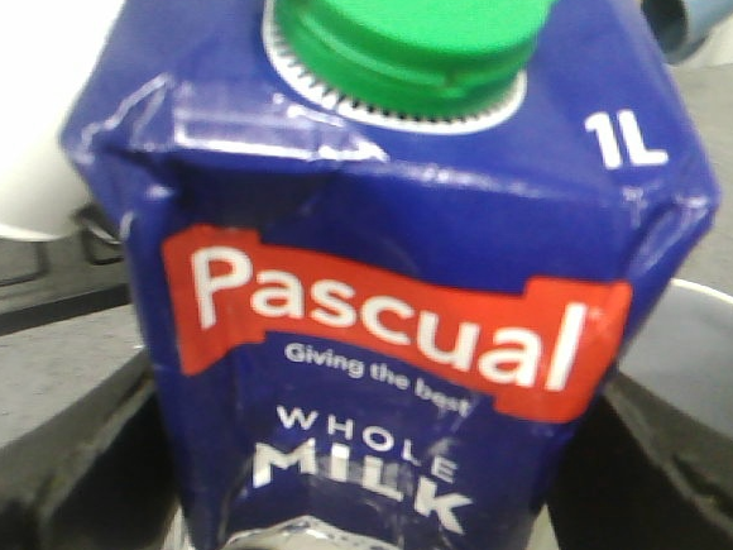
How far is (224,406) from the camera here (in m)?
0.078

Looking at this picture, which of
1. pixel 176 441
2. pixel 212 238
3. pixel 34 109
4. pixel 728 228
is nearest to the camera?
pixel 212 238

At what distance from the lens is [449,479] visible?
0.272ft

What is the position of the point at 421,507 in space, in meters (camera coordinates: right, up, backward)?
(0.008, -0.032, -0.088)

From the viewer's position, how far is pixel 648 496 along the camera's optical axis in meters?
0.064

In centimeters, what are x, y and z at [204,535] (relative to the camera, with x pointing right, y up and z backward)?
(-2.4, -3.8, -9.4)

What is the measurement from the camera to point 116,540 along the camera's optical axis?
6.1 centimetres

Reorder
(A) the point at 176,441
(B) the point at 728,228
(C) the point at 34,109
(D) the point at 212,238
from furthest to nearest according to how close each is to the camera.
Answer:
1. (B) the point at 728,228
2. (C) the point at 34,109
3. (A) the point at 176,441
4. (D) the point at 212,238

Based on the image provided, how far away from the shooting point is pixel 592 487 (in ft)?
0.229

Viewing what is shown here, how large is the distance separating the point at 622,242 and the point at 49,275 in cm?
32.0

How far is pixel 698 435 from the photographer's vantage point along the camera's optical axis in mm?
76

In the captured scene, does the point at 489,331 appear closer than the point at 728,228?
Yes

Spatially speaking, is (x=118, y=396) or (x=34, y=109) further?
(x=34, y=109)

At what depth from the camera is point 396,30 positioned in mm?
51

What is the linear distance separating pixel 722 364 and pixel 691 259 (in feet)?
0.757

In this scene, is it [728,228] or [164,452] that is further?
[728,228]

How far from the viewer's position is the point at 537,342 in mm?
65

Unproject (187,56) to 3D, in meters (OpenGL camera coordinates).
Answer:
(-0.017, 0.021, -0.058)

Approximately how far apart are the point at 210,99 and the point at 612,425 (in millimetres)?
61

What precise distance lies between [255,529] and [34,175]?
21.2cm

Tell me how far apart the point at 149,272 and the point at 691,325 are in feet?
0.658

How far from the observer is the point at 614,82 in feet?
0.202

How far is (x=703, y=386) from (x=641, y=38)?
180mm
